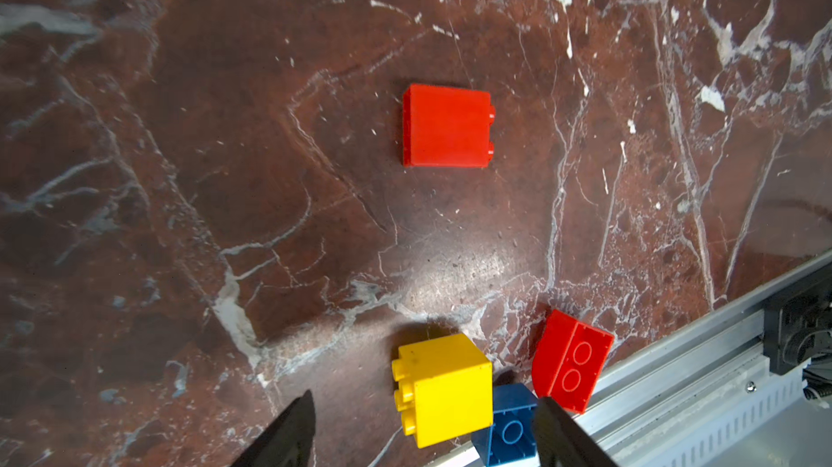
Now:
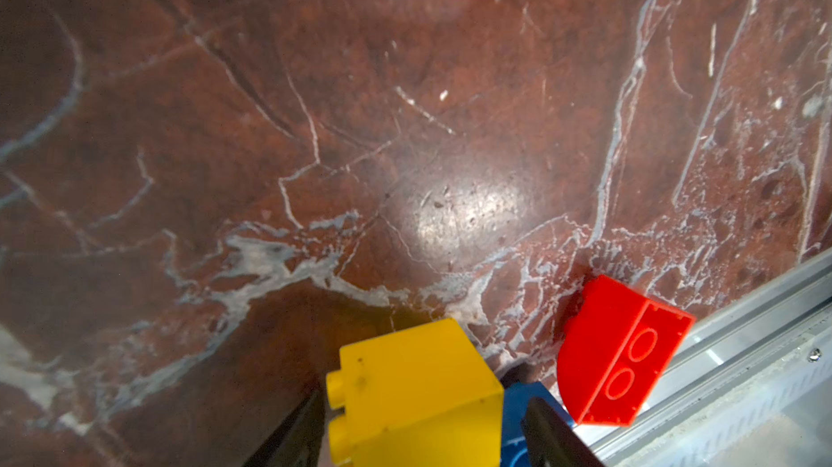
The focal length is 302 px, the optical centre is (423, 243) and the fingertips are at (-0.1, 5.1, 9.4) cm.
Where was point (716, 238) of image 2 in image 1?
[637, 289]
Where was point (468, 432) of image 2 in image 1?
[473, 388]
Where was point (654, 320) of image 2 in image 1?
[586, 336]
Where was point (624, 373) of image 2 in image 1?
[572, 372]
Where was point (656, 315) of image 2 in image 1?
[586, 332]
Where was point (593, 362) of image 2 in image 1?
[550, 364]
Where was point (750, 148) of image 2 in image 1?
[646, 231]
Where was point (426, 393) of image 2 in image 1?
[450, 364]
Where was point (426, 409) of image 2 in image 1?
[451, 371]
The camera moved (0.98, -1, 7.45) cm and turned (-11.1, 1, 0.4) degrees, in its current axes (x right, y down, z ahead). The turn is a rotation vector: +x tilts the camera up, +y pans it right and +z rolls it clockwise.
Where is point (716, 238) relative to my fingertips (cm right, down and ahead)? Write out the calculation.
In image 1: (637, 289)
Lens distortion: small
With the camera's turn undone = (637, 289) rotated by (11.1, -1, -0.4) degrees = (627, 228)
Shift in x = 627 − 716 = -89 px
Pixels from centre = 627 − 423 = 204 px
Depth = (focal length × move right − pixels from centre × move ahead) ÷ shift = (302 × 0.98 − 204 × 7.45) ÷ (-89) = (295.96 − 1519.8) ÷ (-89) = -1223.84 ÷ (-89) = 13.8 cm
Right of the camera = (x − centre x) × depth ÷ focal length = (716 − 423) × 13.8 ÷ 302 = 13.4 cm
Down from the camera = (y − centre y) × depth ÷ focal length = (238 − 243) × 13.8 ÷ 302 = -0.2 cm
From the fingertips = (right, down, depth) − fingertips = (13.4, -0.2, 13.8) − (-0.1, 5.1, 9.4) = (13.5, -5.3, 4.4) cm
Between the fingers? no
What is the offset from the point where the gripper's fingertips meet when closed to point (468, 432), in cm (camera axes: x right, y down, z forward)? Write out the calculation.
In image 1: (473, 388)
Lens distortion: small
With the camera's turn undone = (473, 388) rotated by (11.1, -1, -0.4) degrees = (465, 321)
Shift in y = 321 − 432 = -111 px
Pixels from centre = 321 − 243 = 78 px
Depth = (focal length × move down − pixels from centre × move ahead) ÷ shift = (302 × (-1) − 78 × 7.45) ÷ (-111) = (-302 − 581.1) ÷ (-111) = -883.1 ÷ (-111) = 8.0 cm
Right of the camera ≈ 1.2 cm
Down from the camera ≈ 4.7 cm
From the fingertips = (right, down, depth) − fingertips = (1.2, 4.7, 8.0) − (-0.1, 5.1, 9.4) = (1.3, -0.4, -1.4) cm
Between the fingers? maybe
